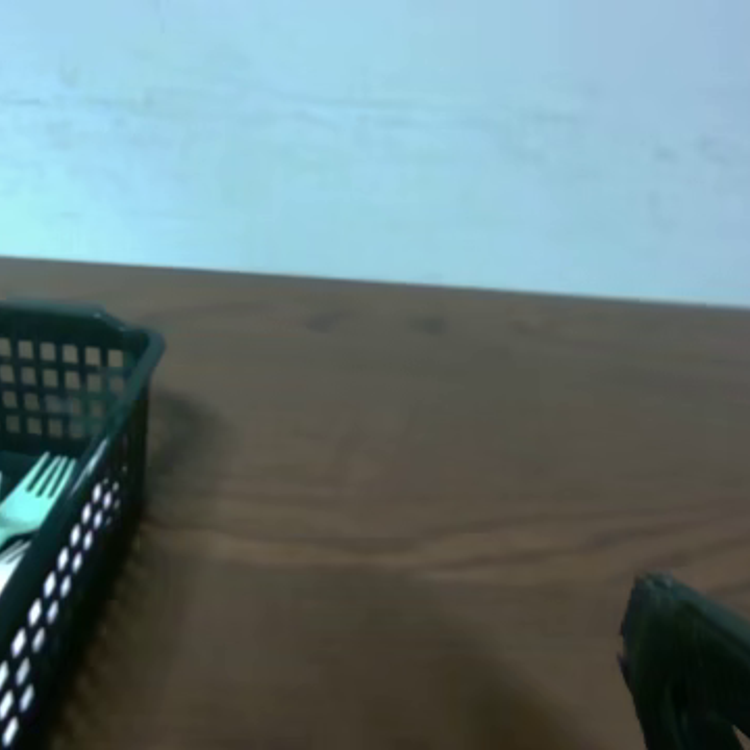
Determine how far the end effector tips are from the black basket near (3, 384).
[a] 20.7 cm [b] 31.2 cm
[b]
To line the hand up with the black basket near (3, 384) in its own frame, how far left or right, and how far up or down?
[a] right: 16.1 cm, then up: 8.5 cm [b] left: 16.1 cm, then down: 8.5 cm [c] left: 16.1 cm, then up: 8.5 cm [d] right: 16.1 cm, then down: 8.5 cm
[b]
